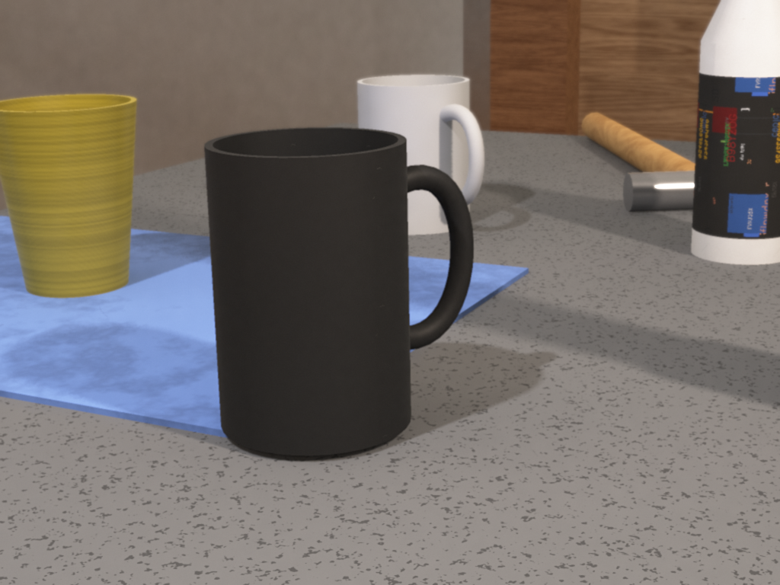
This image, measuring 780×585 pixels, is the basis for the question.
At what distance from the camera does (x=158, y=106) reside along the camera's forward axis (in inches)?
168.40

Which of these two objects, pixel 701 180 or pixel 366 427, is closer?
pixel 366 427

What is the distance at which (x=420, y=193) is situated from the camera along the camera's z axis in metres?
0.80

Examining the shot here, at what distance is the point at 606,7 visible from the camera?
2.89m

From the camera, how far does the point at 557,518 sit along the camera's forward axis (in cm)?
40.4

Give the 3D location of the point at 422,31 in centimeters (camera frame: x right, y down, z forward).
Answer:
(14.1, -113.7, 540.6)

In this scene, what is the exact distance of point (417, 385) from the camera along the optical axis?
52.9cm

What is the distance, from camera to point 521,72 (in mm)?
2933

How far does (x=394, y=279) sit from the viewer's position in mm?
452

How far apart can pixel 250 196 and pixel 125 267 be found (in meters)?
0.27

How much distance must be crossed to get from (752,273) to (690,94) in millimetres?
2250

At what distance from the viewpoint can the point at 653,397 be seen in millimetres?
510

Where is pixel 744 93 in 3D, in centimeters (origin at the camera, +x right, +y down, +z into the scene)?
(19.7, -11.1, 69.0)

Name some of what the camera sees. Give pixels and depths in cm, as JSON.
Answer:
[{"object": "cup", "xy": [69, 190], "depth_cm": 64.3}]

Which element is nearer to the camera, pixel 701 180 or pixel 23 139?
pixel 23 139

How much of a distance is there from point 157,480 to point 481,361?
6.88 inches

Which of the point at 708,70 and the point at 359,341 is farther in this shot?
the point at 708,70

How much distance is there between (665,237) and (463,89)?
160mm
